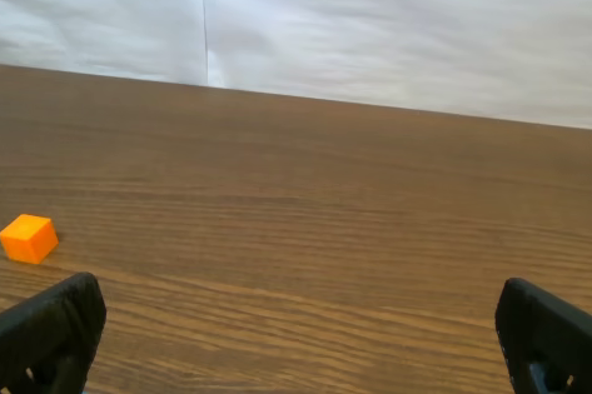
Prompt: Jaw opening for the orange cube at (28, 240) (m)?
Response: 0.043 m.

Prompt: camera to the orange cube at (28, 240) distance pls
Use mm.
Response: 308 mm.

